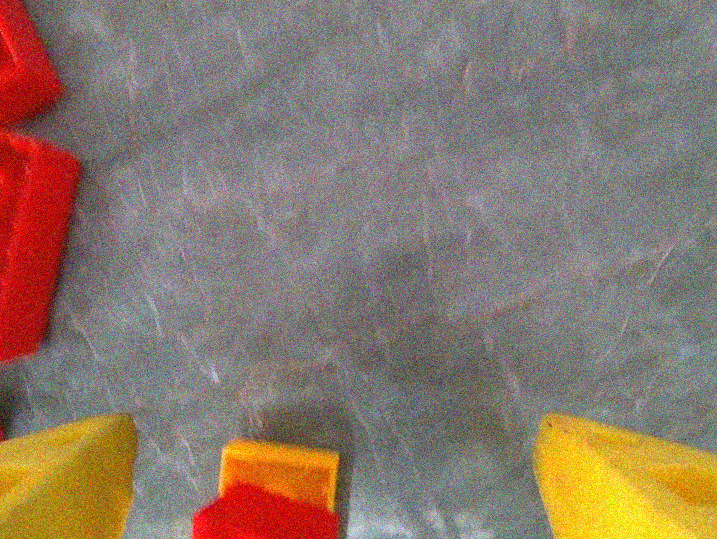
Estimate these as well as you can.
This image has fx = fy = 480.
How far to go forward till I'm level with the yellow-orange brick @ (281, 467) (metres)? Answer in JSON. {"result_m": 0.023}
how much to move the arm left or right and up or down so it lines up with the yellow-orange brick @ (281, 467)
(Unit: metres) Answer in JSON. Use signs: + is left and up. {"left_m": 0.015, "up_m": -0.036}
